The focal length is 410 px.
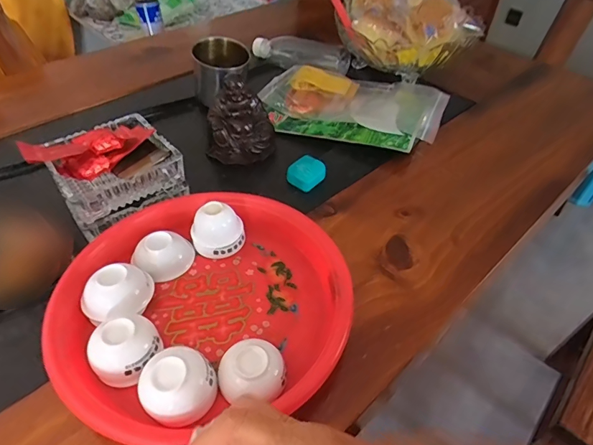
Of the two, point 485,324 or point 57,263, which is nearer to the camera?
point 57,263

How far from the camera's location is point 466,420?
99.0 centimetres

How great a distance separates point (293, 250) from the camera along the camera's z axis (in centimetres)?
42.4

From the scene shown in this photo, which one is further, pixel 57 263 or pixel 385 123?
pixel 385 123

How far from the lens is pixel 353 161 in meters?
0.555

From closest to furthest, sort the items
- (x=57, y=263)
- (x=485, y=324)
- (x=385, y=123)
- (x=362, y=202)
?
(x=57, y=263) → (x=362, y=202) → (x=385, y=123) → (x=485, y=324)

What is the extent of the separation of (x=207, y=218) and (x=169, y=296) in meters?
0.083

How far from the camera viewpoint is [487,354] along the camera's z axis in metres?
1.120

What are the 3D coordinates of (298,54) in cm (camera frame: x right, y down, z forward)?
(0.3, -28.7, 70.0)

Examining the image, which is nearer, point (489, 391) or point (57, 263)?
point (57, 263)

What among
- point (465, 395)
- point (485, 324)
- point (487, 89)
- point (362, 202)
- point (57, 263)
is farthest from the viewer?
point (485, 324)

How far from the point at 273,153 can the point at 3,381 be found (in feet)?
1.247

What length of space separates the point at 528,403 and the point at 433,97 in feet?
2.790

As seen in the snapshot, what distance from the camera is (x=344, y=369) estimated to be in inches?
13.50

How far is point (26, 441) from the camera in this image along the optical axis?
0.976 feet

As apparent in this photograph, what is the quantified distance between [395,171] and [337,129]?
106 millimetres

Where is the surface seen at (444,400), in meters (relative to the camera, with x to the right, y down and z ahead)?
(0.366, 0.441, 1.010)

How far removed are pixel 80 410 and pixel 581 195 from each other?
1709 mm

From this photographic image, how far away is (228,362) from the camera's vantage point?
1.050 ft

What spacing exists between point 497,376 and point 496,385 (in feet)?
0.085

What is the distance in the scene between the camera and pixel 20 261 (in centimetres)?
38.9

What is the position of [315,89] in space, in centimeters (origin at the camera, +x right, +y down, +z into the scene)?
(3.0, -21.2, 65.1)

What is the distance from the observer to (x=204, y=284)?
399 millimetres
